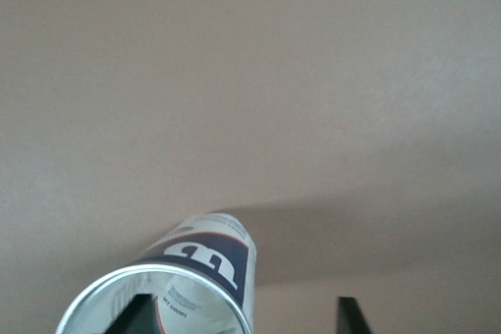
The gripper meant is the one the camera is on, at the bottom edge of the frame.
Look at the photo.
In which direction and by how much should the end effector translate sideways to align with the can (millimeters)?
17 mm to the left.
In the gripper frame, how far must I translate up or down so I'm aligned with the can (millimeters)?
The can is 27 mm up.
